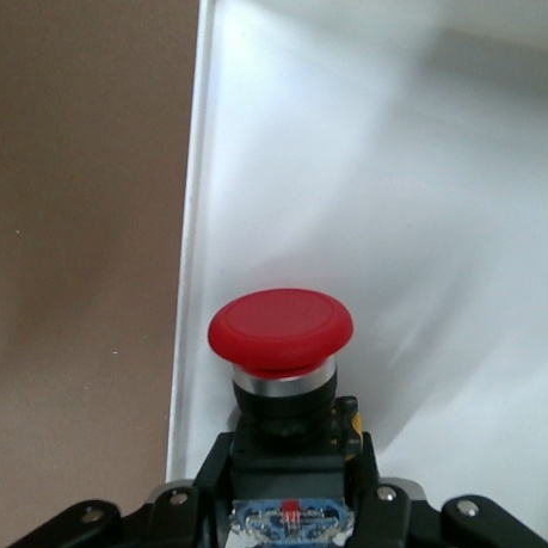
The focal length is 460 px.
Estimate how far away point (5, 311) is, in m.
0.297
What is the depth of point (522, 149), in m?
0.152
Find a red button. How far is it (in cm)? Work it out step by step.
Location: (279, 333)
Edge pixels: (208, 333), (351, 333)
Apparent size = 351 - 208 = 143 px
Physical size ~ 4.0 cm
Depth = focal length * physical size / apparent size = 460 * 4.0 / 143 = 12.9 cm
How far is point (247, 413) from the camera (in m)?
0.132
